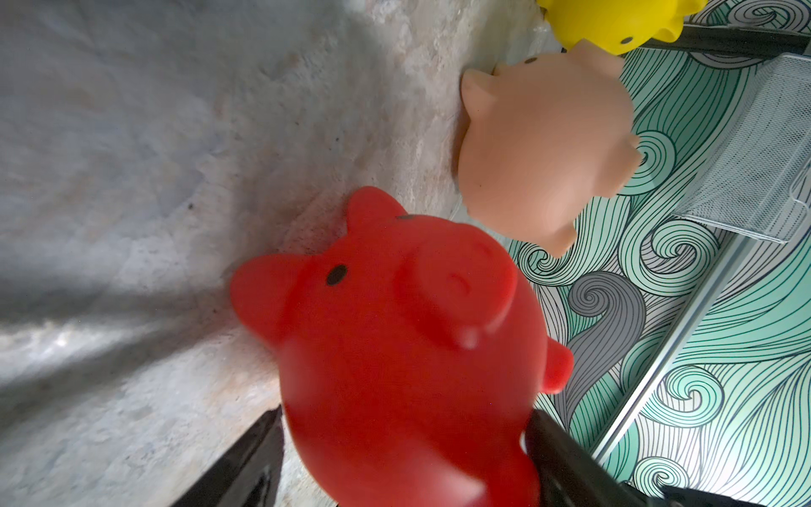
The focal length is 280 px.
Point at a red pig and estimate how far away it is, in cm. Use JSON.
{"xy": [408, 350], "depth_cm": 7.6}
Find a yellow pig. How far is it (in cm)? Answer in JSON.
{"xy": [615, 21], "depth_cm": 21.5}
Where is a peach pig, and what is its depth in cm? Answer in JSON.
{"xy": [539, 145], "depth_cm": 16.7}
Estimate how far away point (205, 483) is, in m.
0.065
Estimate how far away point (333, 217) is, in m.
0.129
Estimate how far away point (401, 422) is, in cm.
7.2
